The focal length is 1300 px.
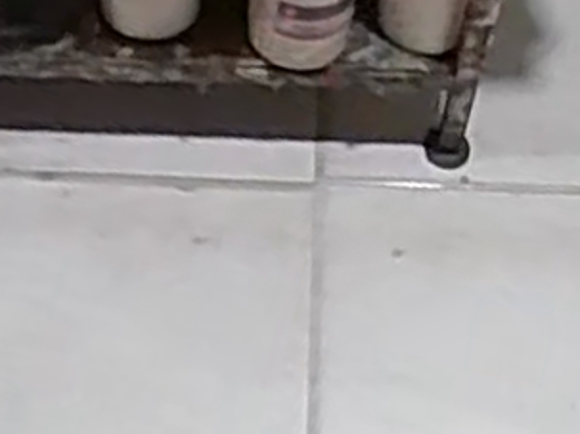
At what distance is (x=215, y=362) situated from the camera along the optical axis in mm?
1344

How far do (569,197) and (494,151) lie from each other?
0.332 ft

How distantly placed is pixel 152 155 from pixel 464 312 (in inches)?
15.41

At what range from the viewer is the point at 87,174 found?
57.12 inches

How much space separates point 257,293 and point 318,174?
0.579 ft

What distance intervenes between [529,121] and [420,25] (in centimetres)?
28.1

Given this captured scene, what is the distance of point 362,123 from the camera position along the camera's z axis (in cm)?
147.0

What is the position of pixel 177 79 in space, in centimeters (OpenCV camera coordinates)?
(-11.5, -14.1, 132.0)

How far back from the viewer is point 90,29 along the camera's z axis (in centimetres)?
131.9

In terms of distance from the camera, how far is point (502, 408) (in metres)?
1.336

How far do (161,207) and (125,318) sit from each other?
0.436ft

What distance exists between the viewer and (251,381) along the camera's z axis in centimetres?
133.6

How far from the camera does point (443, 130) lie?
143.3 cm

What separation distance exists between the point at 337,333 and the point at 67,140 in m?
0.384

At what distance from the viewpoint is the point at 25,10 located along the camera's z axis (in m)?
1.332

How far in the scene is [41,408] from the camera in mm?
1332

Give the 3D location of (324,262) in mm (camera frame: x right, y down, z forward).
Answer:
(37, 48, 1405)

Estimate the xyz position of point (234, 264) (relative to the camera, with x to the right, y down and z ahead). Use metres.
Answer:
(-0.059, 0.050, 1.399)
